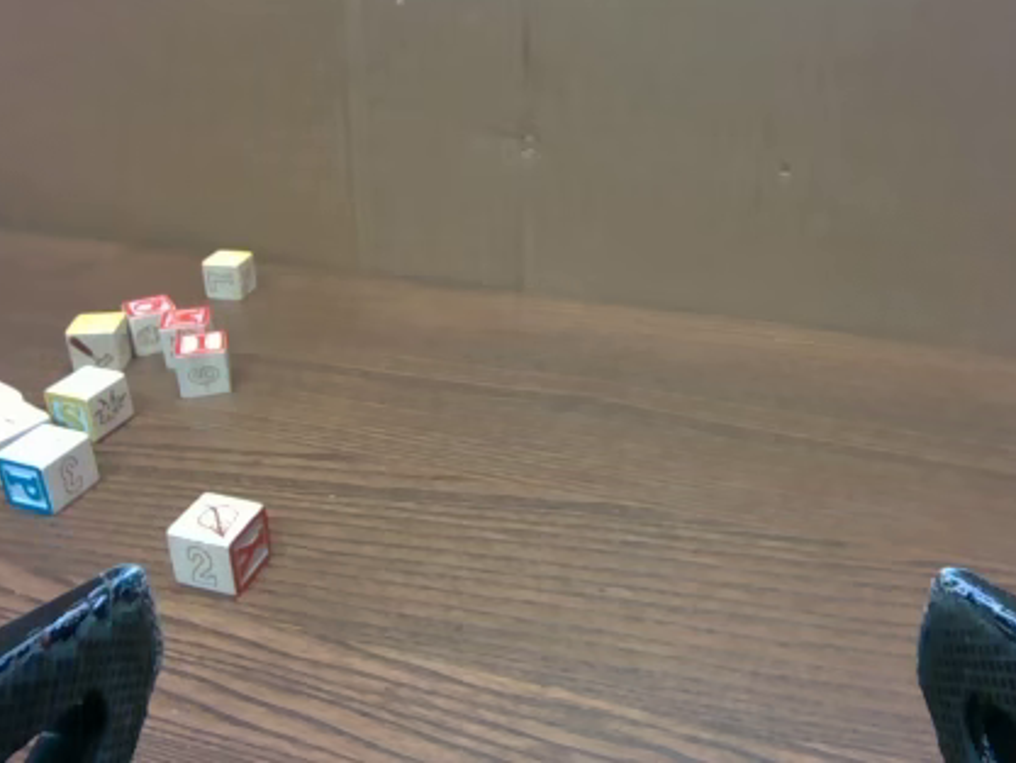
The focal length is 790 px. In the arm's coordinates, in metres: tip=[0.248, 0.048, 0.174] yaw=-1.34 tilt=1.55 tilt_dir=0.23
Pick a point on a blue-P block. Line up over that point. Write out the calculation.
Blue-P block: at (23, 481)
Spot straight below the gripper: below the image
Offset right in the image ≈ -0.244 m
Offset up in the image ≈ 0.238 m
Image right, in the arm's axes = (cos(yaw), sin(yaw)) = (cos(-1.34), sin(-1.34)) = (0.229, -0.973)
Image up, in the arm's axes = (-sin(yaw), cos(yaw)) = (0.973, 0.229)
Move = offset right * image right + offset up * image up = -0.244 * (0.229, -0.973) + 0.238 * (0.973, 0.229) = (0.176, 0.292) m
New position = tip + move = (0.248, 0.048) + (0.176, 0.292) = (0.424, 0.340) m
Length of the move = sqrt(0.176^2 + 0.292^2) = 0.341 m
Lined up before the move (within 0.02 m)? 0.341 >= 0.02, so no
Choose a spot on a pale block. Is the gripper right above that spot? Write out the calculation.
Pale block: at (218, 535)
Spot straight below the gripper: below the image
Offset right in the image ≈ -0.131 m
Offset up in the image ≈ 0.192 m
Image right, in the arm's axes = (cos(yaw), sin(yaw)) = (cos(-1.34), sin(-1.34)) = (0.229, -0.973)
Image up, in the arm's axes = (-sin(yaw), cos(yaw)) = (0.973, 0.229)
Move = offset right * image right + offset up * image up = -0.131 * (0.229, -0.973) + 0.192 * (0.973, 0.229) = (0.157, 0.171) m
New position = tip + move = (0.248, 0.048) + (0.157, 0.171) = (0.405, 0.219) m
Length of the move = sqrt(0.157^2 + 0.171^2) = 0.232 m
Lined up (within 0.02 m)? 0.232 >= 0.02, so no
